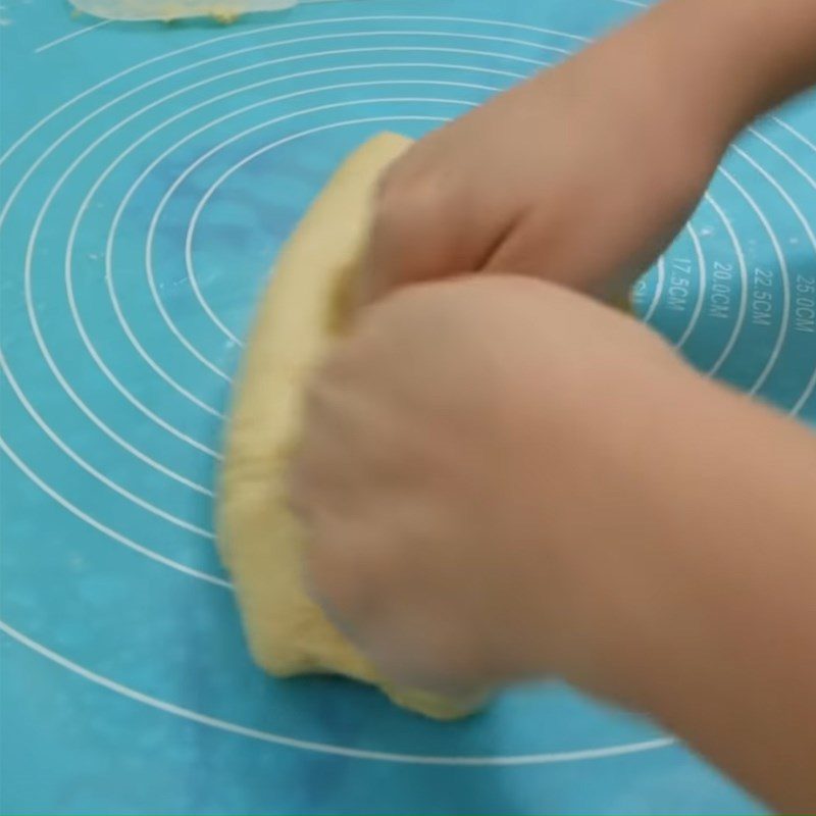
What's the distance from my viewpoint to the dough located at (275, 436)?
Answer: 0.443 m
